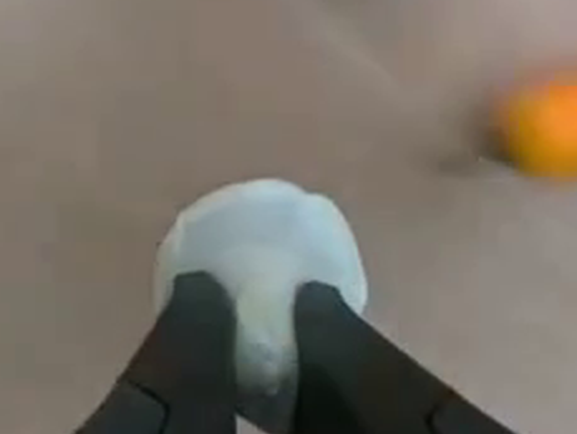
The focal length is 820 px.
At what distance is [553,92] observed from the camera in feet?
0.413

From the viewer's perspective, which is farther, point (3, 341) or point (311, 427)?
point (3, 341)

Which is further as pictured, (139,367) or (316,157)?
(316,157)

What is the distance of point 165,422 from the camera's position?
0.068 m

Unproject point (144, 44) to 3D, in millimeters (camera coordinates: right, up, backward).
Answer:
(-21, 26, -119)

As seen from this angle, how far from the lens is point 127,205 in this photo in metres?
0.126

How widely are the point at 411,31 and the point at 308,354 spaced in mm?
58

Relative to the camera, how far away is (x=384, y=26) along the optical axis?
12.4 cm

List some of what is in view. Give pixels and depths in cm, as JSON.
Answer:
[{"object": "whitish bulb", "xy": [258, 253], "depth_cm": 11.0}]

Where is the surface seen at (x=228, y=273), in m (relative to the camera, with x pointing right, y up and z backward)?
(-0.008, -0.007, -0.107)

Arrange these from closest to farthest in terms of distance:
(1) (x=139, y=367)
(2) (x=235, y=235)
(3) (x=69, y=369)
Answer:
(1) (x=139, y=367)
(2) (x=235, y=235)
(3) (x=69, y=369)

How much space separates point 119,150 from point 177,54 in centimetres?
1.7

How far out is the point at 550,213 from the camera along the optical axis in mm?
137

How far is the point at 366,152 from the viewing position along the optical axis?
12.9cm

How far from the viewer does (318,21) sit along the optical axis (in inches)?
4.80

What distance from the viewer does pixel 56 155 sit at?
0.122m

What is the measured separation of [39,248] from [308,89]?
0.049 meters

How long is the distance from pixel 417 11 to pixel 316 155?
26mm
